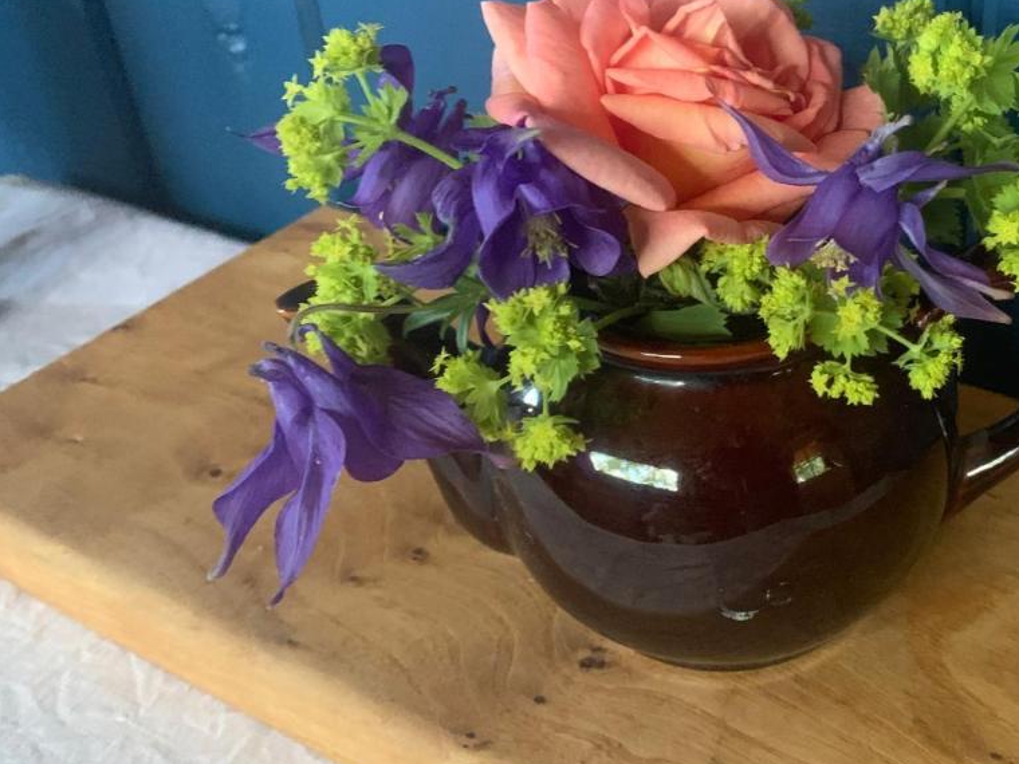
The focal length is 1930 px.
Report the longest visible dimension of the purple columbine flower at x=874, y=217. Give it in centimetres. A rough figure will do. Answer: About 7 centimeters
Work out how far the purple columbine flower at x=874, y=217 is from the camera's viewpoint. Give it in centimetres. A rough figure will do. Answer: About 44 centimeters
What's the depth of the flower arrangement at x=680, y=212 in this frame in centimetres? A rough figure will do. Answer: About 46 centimeters
